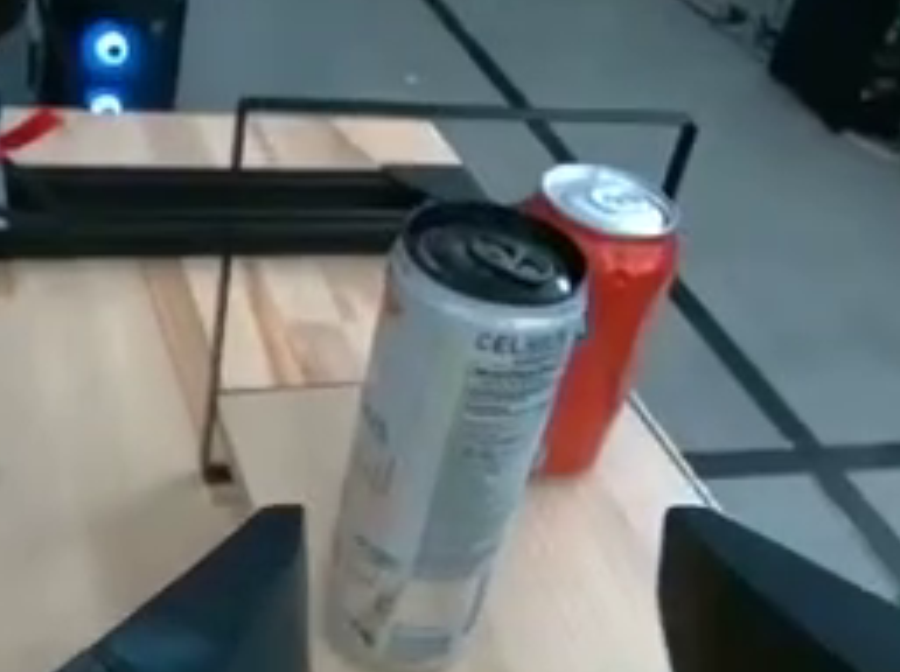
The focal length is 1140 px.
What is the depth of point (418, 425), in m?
0.33
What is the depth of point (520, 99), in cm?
320.5
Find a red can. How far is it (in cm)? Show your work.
Pixel: (604, 204)
Edges: (599, 167), (613, 419)
Size in the image = √((613 - 599)² + (419 - 167)²) = 252 px
Actual size ≈ 10.3 cm
Depth = focal length × actual size / size in the image = 1140 × 10.3 / 252 = 46.6 cm
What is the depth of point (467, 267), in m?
0.32
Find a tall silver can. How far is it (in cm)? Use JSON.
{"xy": [478, 327], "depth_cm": 30.8}
